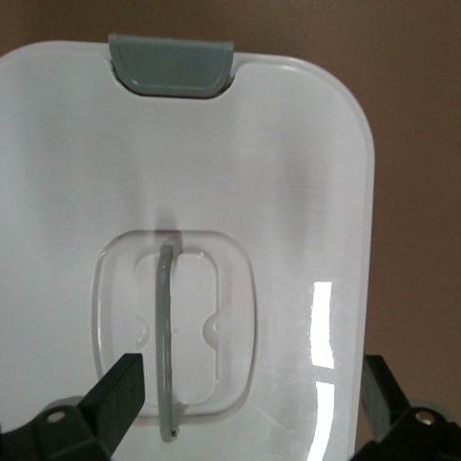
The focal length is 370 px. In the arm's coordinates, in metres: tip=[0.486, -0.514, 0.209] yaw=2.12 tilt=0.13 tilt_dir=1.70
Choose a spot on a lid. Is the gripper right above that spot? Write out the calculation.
Lid: at (189, 232)
Where the gripper would land: (247, 321)
Gap right in the picture ~ -0.032 m
Gap up in the picture ~ 0.056 m
Picture right, in the arm's axes = (cos(yaw), sin(yaw)) = (cos(2.12), sin(2.12)) = (-0.522, 0.853)
Picture up, in the arm's axes = (-sin(yaw), cos(yaw)) = (-0.853, -0.522)
Move = gap right * picture right + gap up * picture up = -0.032 * (-0.522, 0.853) + 0.056 * (-0.853, -0.522) = (-0.031, -0.057) m
Target = tip + move = (0.486, -0.514) + (-0.031, -0.057) = (0.455, -0.571) m
Distance to move = sqrt((-0.031)**2 + (-0.057)**2) = 0.065 m
Lined up (within 0.02 m)? 0.065 >= 0.02, so no
